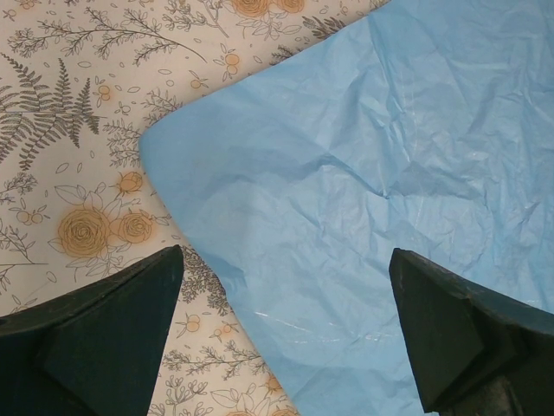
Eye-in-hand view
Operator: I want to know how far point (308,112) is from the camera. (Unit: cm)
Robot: 34.7 cm
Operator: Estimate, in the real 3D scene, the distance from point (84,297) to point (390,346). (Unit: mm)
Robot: 325 mm
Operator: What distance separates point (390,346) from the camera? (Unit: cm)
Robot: 35.4 cm
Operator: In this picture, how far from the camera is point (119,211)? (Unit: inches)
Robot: 12.7 in
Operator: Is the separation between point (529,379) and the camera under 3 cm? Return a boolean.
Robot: false
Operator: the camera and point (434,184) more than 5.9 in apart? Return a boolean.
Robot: true
